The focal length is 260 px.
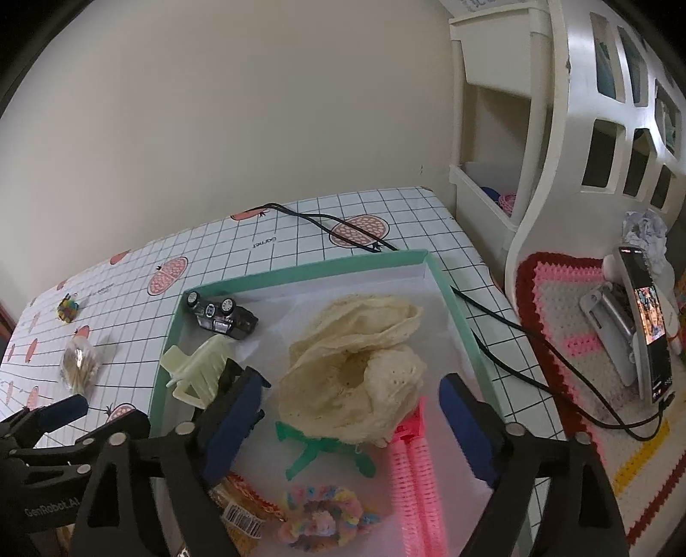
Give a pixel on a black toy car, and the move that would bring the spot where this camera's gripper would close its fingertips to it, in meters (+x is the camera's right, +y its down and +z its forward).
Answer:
(223, 318), offset (-0.098, -0.023, 0.061)

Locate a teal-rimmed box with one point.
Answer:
(300,262)

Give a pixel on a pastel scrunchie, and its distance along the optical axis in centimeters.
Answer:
(322, 519), 9.4 centimeters

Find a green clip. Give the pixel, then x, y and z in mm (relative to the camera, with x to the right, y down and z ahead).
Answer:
[317, 450], at (-19, 93, 146)

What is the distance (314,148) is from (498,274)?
34.1cm

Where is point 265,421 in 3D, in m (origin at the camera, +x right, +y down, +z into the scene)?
(-0.056, 0.082, 0.161)

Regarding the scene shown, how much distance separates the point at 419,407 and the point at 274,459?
0.098 m

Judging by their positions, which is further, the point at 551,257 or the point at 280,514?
the point at 551,257

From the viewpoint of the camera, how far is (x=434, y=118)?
0.342m

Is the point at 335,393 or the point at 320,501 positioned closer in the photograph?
the point at 320,501

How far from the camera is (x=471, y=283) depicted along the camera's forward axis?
228mm

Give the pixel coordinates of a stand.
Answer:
(609, 328)

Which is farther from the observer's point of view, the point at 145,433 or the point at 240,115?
the point at 240,115

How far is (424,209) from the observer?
31.6 centimetres

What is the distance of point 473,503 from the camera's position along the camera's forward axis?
0.110 metres

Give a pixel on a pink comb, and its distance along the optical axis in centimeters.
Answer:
(412,471), 11.4 centimeters

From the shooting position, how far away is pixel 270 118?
327 mm

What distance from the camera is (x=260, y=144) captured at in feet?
1.167

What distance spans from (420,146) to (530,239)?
11.48 inches

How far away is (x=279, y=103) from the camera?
0.309 meters

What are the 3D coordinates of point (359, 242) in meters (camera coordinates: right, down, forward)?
(0.013, -0.065, 0.281)

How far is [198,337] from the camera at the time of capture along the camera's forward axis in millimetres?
210

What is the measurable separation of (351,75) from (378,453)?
45.5 centimetres
